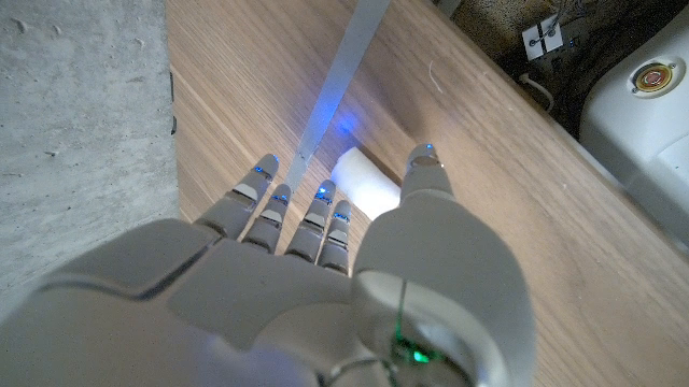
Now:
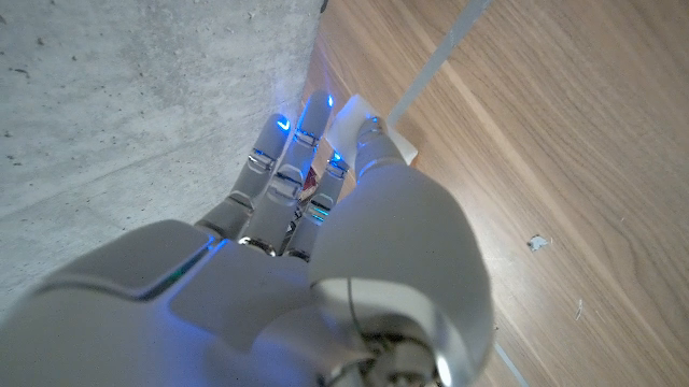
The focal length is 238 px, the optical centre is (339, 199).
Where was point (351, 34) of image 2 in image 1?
[208, 158]
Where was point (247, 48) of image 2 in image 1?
[62, 180]
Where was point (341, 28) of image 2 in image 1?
[199, 150]
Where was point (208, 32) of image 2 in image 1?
out of view
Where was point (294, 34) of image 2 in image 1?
[143, 155]
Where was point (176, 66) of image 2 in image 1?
out of view
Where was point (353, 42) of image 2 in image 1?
[212, 165]
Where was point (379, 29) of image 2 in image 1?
[230, 160]
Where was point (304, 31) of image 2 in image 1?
[157, 150]
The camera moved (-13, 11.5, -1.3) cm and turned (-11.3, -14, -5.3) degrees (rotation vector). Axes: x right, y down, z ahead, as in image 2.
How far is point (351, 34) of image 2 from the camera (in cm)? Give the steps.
Match in image 1: (208, 158)
Lens distortion: small, but non-square pixels can throw off triangulation
Depth ≈ 43.2 cm
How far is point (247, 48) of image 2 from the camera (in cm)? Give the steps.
Match in image 1: (62, 180)
Lens distortion: small, but non-square pixels can throw off triangulation
Depth ≈ 42.1 cm
